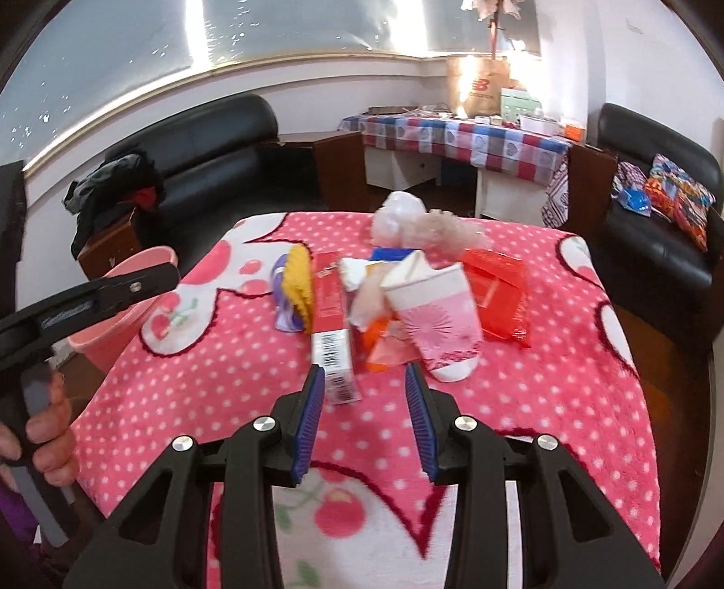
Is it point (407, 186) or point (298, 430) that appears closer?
point (298, 430)

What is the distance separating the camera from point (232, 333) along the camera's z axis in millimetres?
253

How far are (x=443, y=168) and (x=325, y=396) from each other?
1.904 meters

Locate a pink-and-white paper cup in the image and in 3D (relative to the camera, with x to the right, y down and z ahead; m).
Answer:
(436,317), at (0.047, 0.014, 0.173)

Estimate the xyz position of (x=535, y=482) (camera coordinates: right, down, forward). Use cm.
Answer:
(4.8, 5.2, 5.3)

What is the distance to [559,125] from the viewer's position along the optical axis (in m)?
0.886

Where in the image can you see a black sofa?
(660,217)

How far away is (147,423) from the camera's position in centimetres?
17.6

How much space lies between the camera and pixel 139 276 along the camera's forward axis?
0.131 meters

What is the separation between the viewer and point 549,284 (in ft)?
0.802

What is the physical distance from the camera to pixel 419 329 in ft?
0.579

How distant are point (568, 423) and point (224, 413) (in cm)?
25.8

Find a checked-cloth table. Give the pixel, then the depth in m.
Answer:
[459,134], 1.049 m

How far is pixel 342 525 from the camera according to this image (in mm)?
122

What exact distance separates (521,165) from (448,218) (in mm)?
956

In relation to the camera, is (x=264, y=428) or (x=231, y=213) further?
(x=231, y=213)

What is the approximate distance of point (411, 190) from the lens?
1.759 metres

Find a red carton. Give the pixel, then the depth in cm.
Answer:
[331, 322], 19.7 cm

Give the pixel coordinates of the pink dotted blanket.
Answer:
(569, 363)

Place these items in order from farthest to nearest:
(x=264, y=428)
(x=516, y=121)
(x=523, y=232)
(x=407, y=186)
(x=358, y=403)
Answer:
(x=407, y=186)
(x=516, y=121)
(x=523, y=232)
(x=358, y=403)
(x=264, y=428)

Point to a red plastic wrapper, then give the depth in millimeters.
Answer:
(500, 290), 215 millimeters

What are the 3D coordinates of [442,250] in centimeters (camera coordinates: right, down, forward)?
(8.3, -4.6, 28.0)

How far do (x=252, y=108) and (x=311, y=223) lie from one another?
3.436ft
